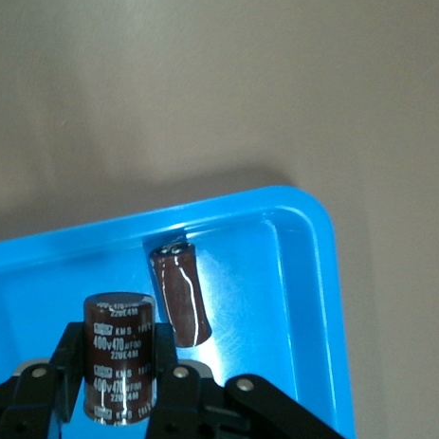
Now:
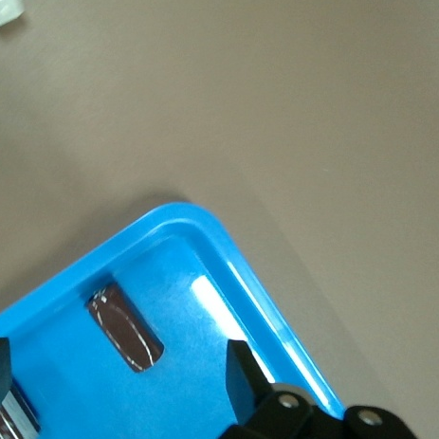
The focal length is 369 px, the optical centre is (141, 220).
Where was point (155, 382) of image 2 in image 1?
hidden
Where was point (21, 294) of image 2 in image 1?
[79, 217]
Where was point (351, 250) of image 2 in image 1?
[427, 307]
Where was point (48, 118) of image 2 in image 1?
[188, 33]
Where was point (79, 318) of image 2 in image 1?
[130, 266]
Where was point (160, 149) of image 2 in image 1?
[292, 122]
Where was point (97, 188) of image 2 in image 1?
[208, 135]
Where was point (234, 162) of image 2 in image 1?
[360, 169]
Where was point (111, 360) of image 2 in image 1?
hidden
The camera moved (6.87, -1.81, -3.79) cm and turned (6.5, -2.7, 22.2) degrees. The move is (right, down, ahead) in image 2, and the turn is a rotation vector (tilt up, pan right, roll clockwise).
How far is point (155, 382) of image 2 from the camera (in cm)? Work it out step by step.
Match in image 1: hidden, so can't triangulate
Depth by eye ~ 28.2 cm
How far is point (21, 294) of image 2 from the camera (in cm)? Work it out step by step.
Match in image 1: (79, 217)
Lens distortion: small
Without the rotation = (79, 217) rotated by (-6.5, 2.7, -22.2) degrees = (107, 278)
Disparity in x = 107 - 21 = 86 px
Pixels from centre = 107 - 141 = -34 px
Depth = (focal length * move right - pixels from centre * move ahead) / disparity = (369 * 6.87 - (-34) * (-3.79)) / 86 = (2535.03 - 128.86) / 86 = 2406.17 / 86 = 28.0 cm
